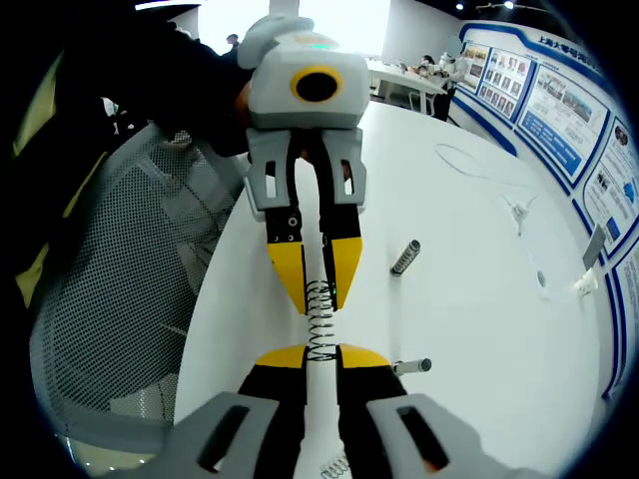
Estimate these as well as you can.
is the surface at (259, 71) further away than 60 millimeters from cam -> Yes.
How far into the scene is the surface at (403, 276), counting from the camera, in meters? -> 0.243 meters.
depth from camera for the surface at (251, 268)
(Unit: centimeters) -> 23.3 centimeters.
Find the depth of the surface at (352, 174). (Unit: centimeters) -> 13.7 centimeters.
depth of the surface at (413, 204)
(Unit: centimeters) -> 31.9 centimeters.
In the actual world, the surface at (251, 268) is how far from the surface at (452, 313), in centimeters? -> 25.3 centimeters.
